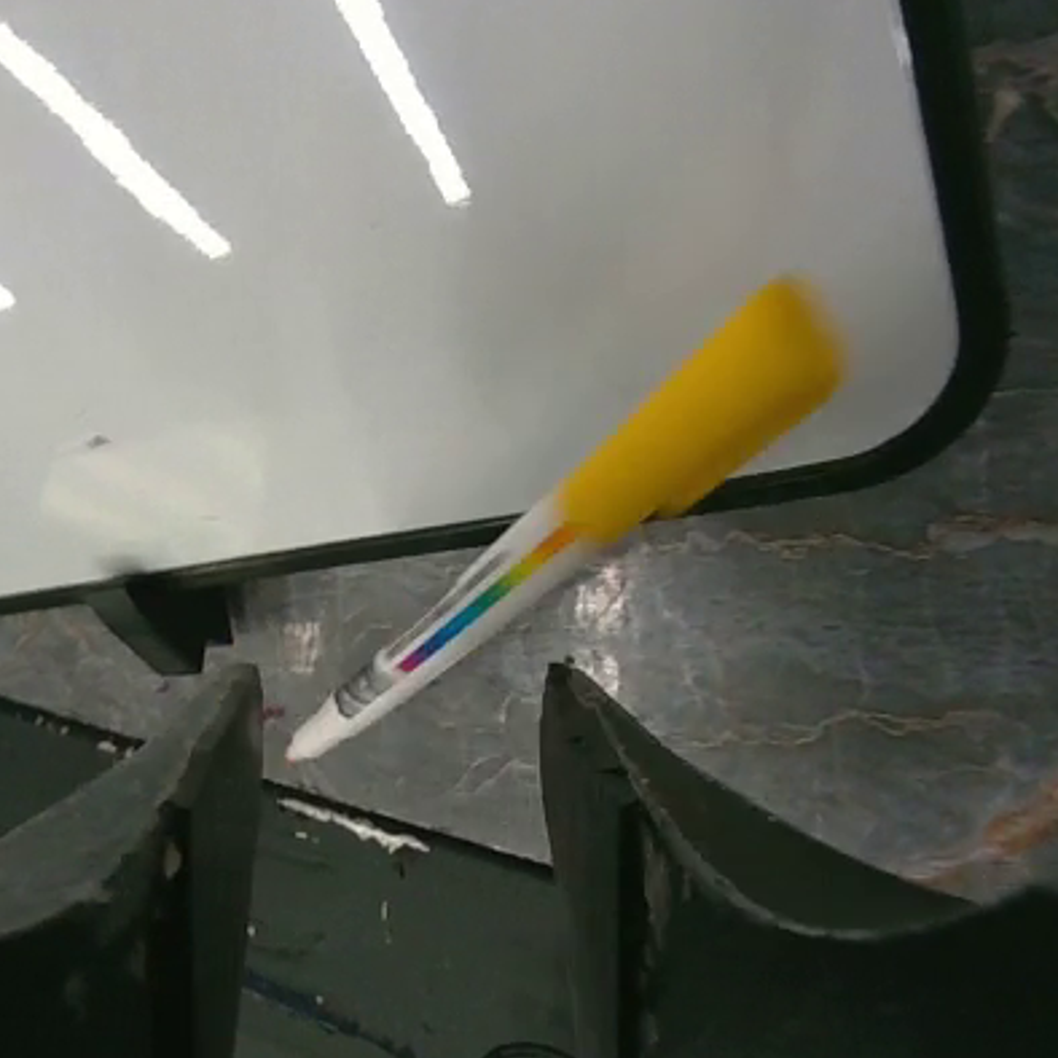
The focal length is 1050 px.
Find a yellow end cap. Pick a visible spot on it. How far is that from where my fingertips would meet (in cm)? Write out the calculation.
Where the fingertips would meet: at (403, 694), depth ≈ 14.9 cm
Yellow end cap: at (766, 369), depth ≈ 14.4 cm
Ahead = object depth − fingertip depth = 14.4 − 14.9 = -0.5 cm
Right of the fingertips ≈ 5.0 cm
Down from the fingertips ≈ -4.5 cm
Straight-line distance = √(ahead² + right² + down²) = √((-0.5)² + 5.0² + (-4.5)²) = 6.7 cm
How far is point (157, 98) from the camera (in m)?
0.145
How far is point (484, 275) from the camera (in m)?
0.150
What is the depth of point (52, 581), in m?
0.246
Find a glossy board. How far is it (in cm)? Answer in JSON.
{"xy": [14, 256], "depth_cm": 17.5}
